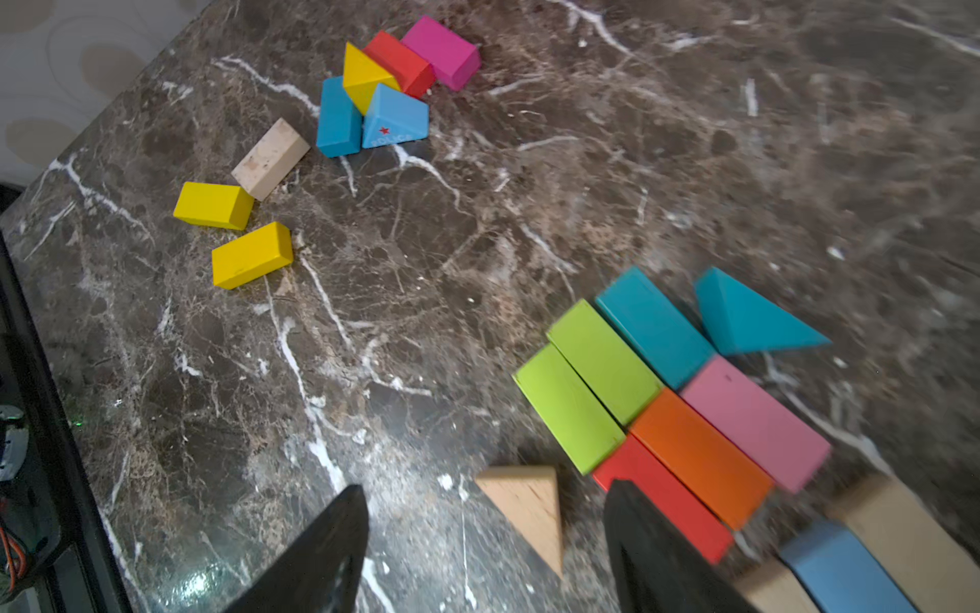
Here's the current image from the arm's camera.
Q: What is the depth gap between the gripper fingertips and the teal wedge at [742, 318], along the approach direction only? Tell me briefly.
A: Looks like 8.4 centimeters.
Q: For the teal wedge at [742, 318], give the up-or-down offset from the gripper's boresight in the wrist image. Tell me briefly.
A: Nudge it 0.8 centimeters up.
Q: If the end effector travels 3.6 centimeters straight along where it's pointed, does it stop short of the wood wedge at [525, 503]? Write 1 for yes and 0 for no.
A: 1
Q: How much do the fingers need to go left or right to get in line with the teal wedge at [742, 318]? Tell me briefly.
A: Should be 12.1 centimeters to the right.
Q: Lateral shift needed to align the end effector with the wood wedge at [525, 503]? Tell me briefly.
A: Probably 1.7 centimeters to the right.
Q: From the camera's perspective on the wrist, up or down to point at the wood wedge at [525, 503]? Tell me briefly.
A: Down from the camera's view.
